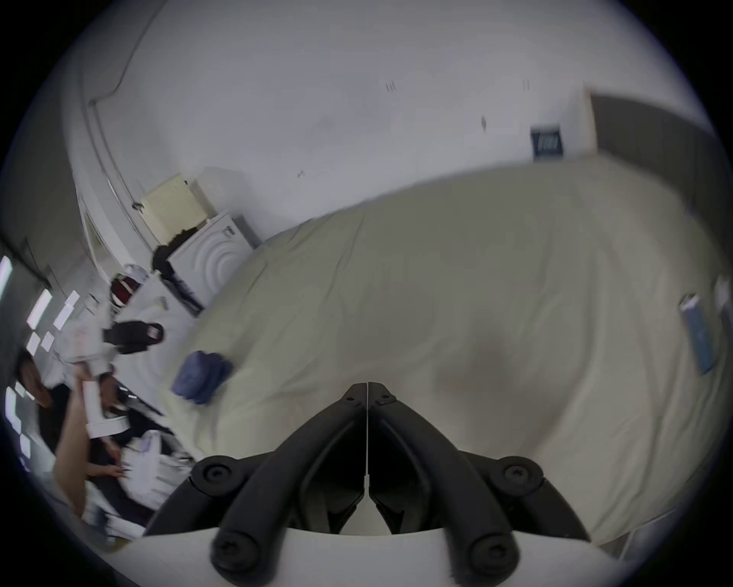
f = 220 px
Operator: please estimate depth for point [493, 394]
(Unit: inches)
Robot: 8.4
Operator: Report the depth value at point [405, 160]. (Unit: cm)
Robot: 90.9
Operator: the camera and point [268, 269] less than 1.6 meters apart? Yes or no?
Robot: Yes
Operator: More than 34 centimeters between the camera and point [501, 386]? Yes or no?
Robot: No
